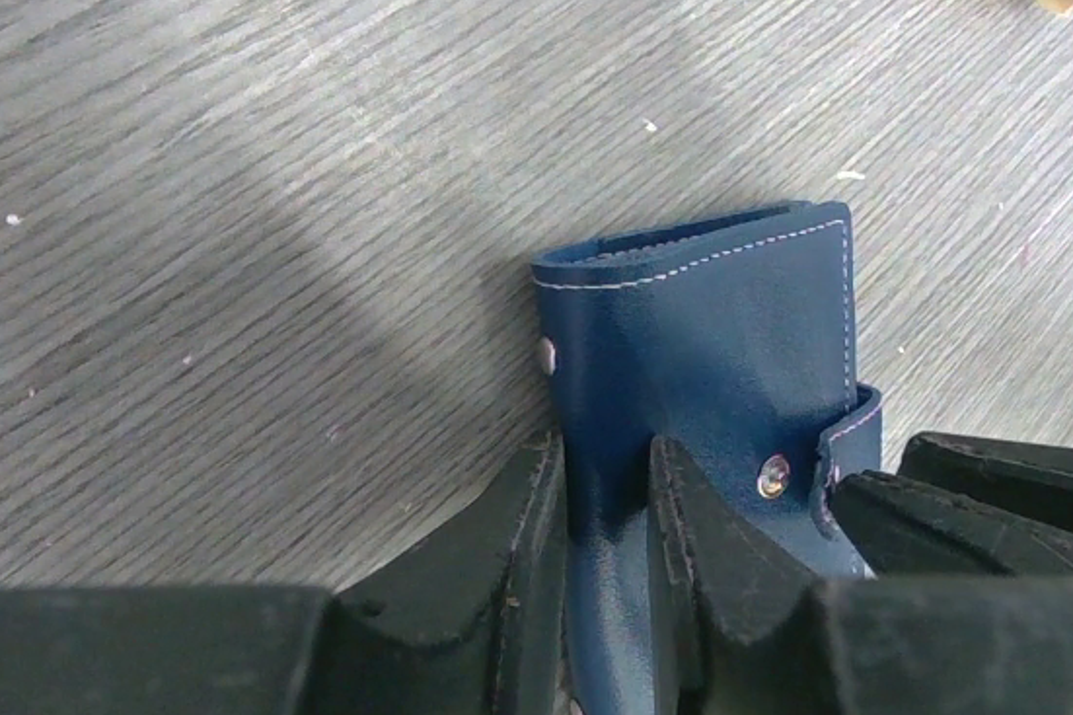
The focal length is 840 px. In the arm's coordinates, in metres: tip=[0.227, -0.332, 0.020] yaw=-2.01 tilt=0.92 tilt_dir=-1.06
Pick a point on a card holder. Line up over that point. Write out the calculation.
Card holder: at (725, 328)
Going straight down, the gripper lands at: (597, 451)
Gap right in the image ≈ 0.021 m
Gap up in the image ≈ 0.022 m
Image right, in the arm's axes = (cos(yaw), sin(yaw)) = (cos(-2.01), sin(-2.01)) = (-0.425, -0.905)
Image up, in the arm's axes = (-sin(yaw), cos(yaw)) = (0.905, -0.425)
Move = gap right × image right + gap up × image up = 0.021 × (-0.425, -0.905) + 0.022 × (0.905, -0.425) = (0.011, -0.028) m
Goal = tip + move = (0.227, -0.332) + (0.011, -0.028) = (0.238, -0.360) m
Length of the move = √(0.011² + (-0.028)²) = 0.030 m
Lined up already (within 0.02 m)? 0.030 ≥ 0.02, so no
